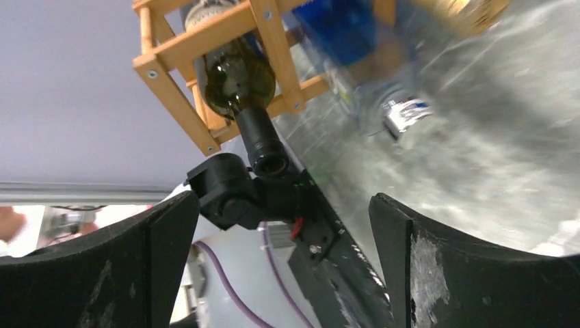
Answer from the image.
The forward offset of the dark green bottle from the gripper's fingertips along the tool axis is 149 millimetres.
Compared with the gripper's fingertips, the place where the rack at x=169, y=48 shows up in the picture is higher.
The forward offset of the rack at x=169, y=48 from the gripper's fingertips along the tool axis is 142 millimetres.
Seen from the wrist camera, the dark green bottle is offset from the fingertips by 48 millimetres left.
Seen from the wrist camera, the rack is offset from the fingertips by 96 millimetres left.
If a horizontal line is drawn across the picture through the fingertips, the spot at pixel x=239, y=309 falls below it.
